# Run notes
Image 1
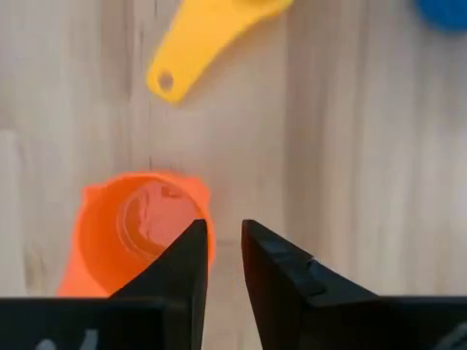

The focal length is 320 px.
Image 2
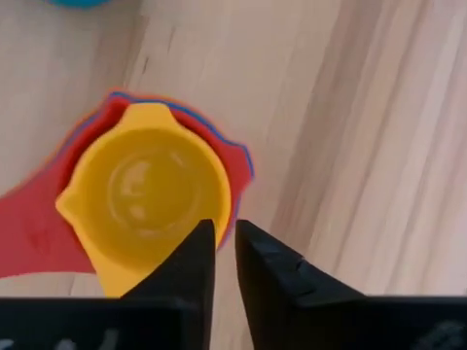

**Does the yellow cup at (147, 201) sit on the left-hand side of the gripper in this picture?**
Yes.

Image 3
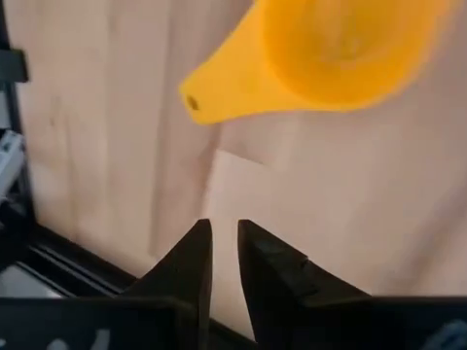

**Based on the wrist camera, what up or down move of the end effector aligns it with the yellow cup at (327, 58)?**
56 millimetres up.

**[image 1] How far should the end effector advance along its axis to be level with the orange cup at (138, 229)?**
113 millimetres.

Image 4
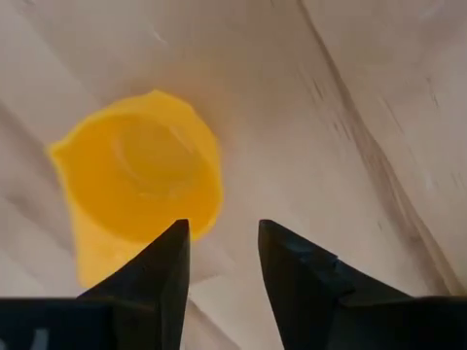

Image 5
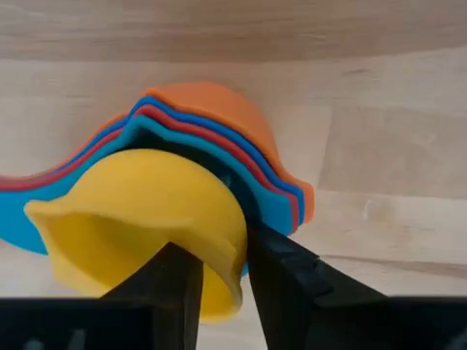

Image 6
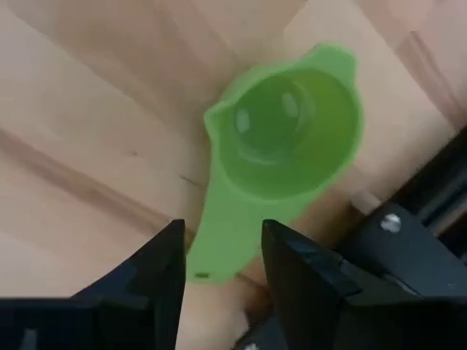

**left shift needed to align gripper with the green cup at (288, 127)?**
No.

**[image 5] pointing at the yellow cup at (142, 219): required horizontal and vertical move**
25 millimetres left; 14 millimetres up.

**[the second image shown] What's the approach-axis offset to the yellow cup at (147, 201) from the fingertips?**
37 millimetres.

